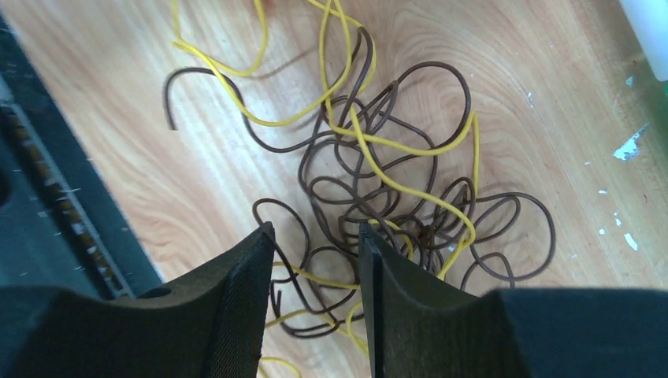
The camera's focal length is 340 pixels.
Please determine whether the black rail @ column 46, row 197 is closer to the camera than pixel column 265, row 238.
Nope.

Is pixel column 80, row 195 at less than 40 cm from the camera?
Yep.

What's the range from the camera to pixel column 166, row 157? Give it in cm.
About 16.7 cm.

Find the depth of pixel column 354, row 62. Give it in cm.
About 15.2 cm.

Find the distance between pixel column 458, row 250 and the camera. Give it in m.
About 0.159 m.

